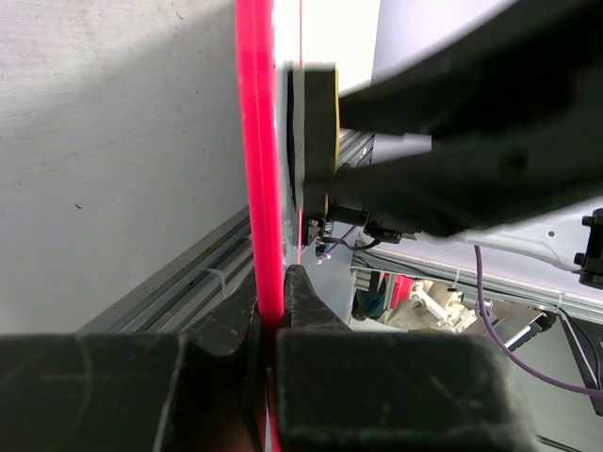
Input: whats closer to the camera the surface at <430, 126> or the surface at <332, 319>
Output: surface at <332, 319>
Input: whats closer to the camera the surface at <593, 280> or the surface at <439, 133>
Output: surface at <439, 133>
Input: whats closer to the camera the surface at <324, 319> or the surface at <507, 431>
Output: surface at <507, 431>
